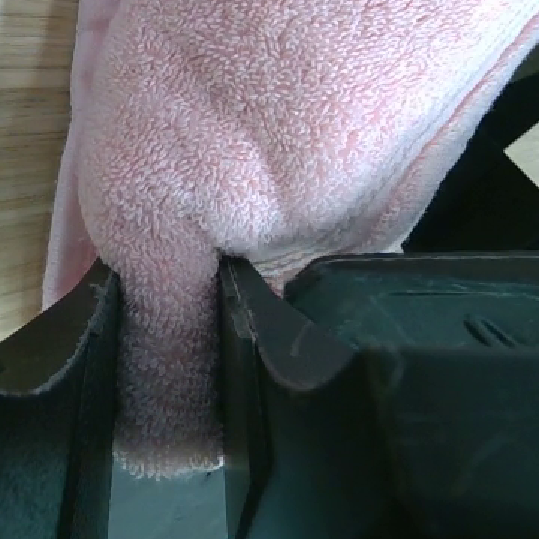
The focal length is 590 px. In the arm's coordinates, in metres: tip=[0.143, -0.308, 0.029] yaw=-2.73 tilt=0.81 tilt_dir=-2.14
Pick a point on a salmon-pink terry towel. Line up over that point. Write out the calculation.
Salmon-pink terry towel: pixel (313, 0)
Where the gripper would land: (105, 218)
Offset right in the picture: about 0.022 m
Offset up in the picture: about 0.065 m
Picture right, in the arm's axes = (cos(yaw), sin(yaw)) = (cos(-2.73), sin(-2.73)) = (-0.916, -0.400)
Picture up, in the arm's axes = (-sin(yaw), cos(yaw)) = (0.400, -0.916)
Move = offset right * picture right + offset up * picture up = 0.022 * (-0.916, -0.400) + 0.065 * (0.400, -0.916) = (0.006, -0.068) m
Goal = tip + move = (0.143, -0.308) + (0.006, -0.068) = (0.149, -0.376) m
Length of the move = sqrt(0.006^2 + (-0.068)^2) = 0.068 m
Lined up before moving (within 0.02 m)? 0.068 >= 0.02, so no
